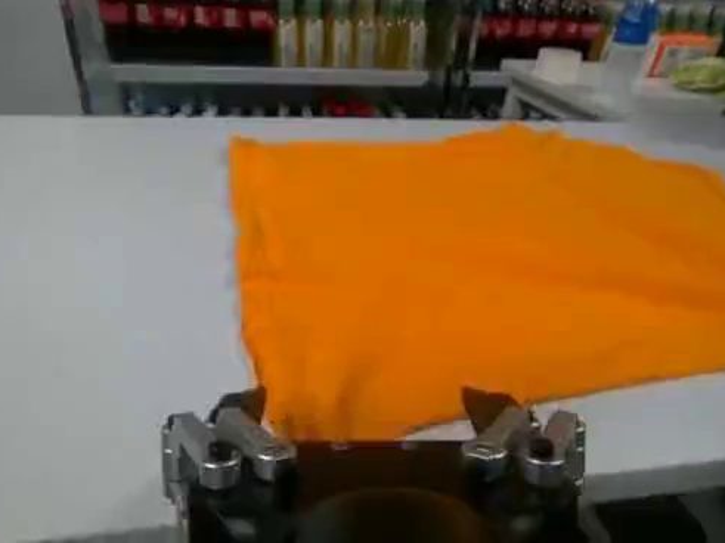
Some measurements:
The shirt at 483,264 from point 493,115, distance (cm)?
132.3
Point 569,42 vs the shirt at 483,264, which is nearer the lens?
shirt at 483,264
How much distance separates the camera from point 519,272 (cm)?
39.0
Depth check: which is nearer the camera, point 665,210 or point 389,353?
point 389,353
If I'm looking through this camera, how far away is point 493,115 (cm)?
158.1
